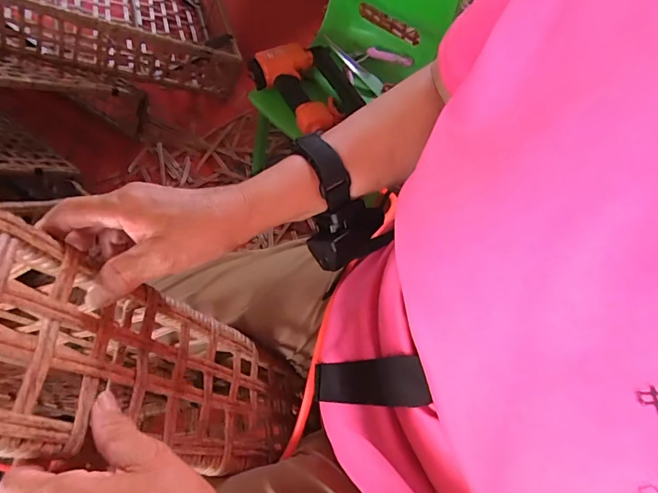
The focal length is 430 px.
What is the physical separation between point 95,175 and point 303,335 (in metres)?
0.933

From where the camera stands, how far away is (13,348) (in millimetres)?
240

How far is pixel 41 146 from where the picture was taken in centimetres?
100.4

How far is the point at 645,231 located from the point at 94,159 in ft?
3.971

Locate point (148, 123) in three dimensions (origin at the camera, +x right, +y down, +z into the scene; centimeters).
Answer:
(-47.9, -32.7, 113.6)

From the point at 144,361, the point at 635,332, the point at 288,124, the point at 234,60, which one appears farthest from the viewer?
the point at 234,60

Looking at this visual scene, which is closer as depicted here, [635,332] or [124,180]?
[635,332]

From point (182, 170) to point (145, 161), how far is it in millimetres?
128

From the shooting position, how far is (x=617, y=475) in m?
0.168

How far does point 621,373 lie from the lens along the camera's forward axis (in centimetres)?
16.4

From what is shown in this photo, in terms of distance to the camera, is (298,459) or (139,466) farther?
(298,459)

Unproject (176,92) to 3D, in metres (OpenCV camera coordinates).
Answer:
(-0.395, -0.399, 1.112)

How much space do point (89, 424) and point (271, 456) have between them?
214 mm

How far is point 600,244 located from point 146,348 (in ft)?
0.977

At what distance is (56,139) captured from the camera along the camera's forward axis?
1.064 m

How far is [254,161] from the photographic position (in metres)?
1.094

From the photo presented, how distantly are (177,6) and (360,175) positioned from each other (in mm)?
1357

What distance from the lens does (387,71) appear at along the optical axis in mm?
868

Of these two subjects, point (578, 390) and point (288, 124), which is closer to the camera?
point (578, 390)

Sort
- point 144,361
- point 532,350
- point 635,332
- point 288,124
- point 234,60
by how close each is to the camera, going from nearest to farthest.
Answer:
1. point 635,332
2. point 532,350
3. point 144,361
4. point 288,124
5. point 234,60

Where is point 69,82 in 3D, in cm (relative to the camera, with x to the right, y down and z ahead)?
(-56.1, -35.6, 92.3)

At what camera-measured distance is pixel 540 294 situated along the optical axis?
19.8 cm

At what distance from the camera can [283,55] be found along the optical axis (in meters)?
0.808
